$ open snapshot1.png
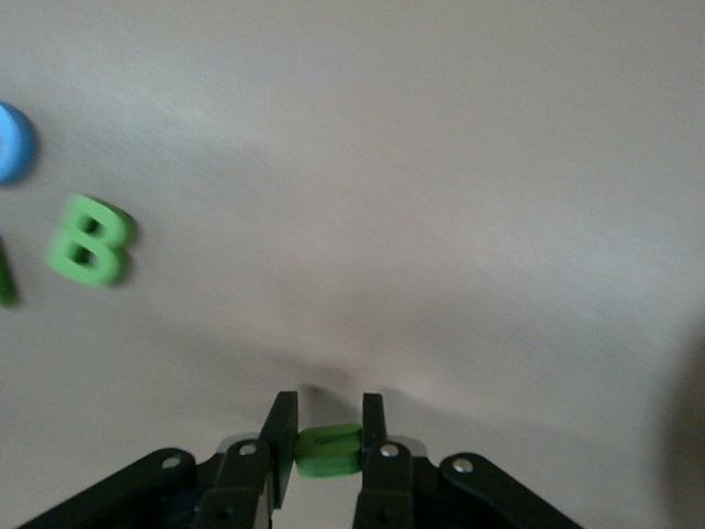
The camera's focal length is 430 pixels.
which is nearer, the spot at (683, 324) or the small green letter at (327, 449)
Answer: The small green letter at (327, 449).
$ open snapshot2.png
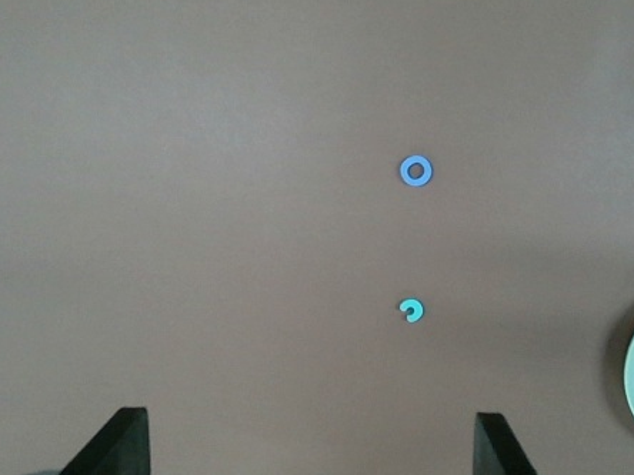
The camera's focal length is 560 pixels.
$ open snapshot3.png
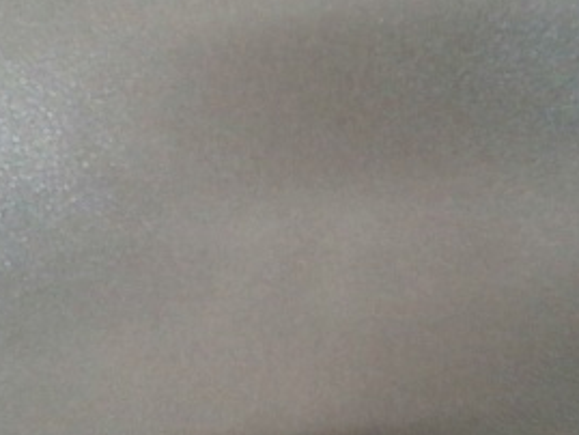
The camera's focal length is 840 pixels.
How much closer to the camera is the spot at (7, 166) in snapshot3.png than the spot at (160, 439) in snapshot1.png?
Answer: 0.025 meters.
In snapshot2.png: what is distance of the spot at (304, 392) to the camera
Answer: 0.640 meters.
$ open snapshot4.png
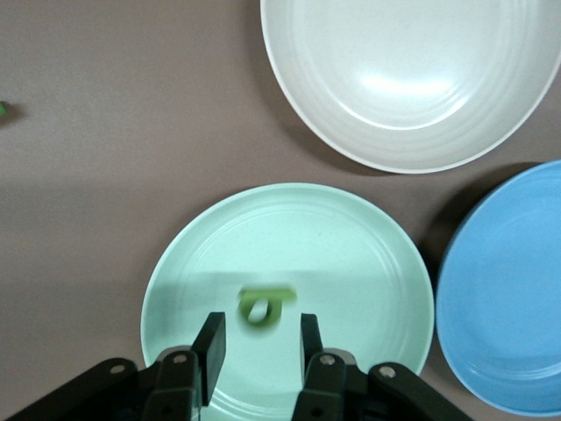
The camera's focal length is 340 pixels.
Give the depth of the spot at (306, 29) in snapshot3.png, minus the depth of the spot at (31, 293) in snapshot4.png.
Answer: -0.087 meters.
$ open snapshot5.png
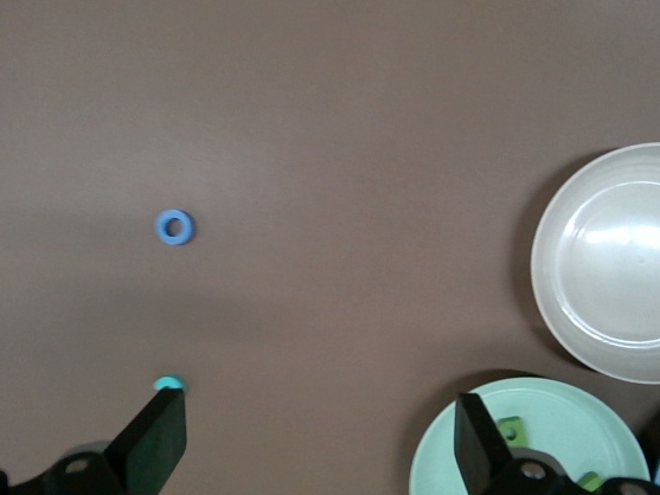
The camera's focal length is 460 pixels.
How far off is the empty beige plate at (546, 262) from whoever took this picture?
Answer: 0.382 meters.
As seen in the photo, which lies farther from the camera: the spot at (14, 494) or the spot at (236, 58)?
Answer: The spot at (236, 58).
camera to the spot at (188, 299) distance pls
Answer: 0.438 meters.
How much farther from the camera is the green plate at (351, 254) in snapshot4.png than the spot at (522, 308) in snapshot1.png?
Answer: 0.078 meters.
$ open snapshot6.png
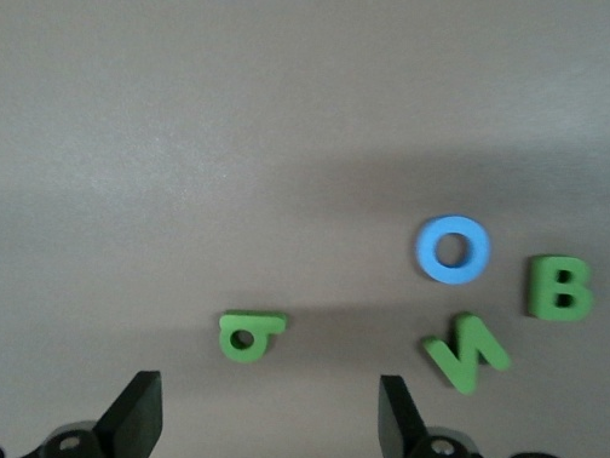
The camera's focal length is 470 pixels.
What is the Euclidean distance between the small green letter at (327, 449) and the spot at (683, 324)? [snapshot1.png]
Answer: 0.148 meters.
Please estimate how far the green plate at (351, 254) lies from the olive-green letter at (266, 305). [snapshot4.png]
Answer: 0.072 meters.
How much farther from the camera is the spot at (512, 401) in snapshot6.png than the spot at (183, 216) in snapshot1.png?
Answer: 0.074 meters.
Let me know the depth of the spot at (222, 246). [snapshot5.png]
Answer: 0.431 meters.
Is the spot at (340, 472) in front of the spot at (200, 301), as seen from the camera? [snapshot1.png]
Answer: Yes.
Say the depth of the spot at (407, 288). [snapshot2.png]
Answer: 0.614 meters.
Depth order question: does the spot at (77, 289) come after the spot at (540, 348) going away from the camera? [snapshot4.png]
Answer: No.
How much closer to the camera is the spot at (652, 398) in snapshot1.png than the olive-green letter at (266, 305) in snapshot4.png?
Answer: 0.075 meters.
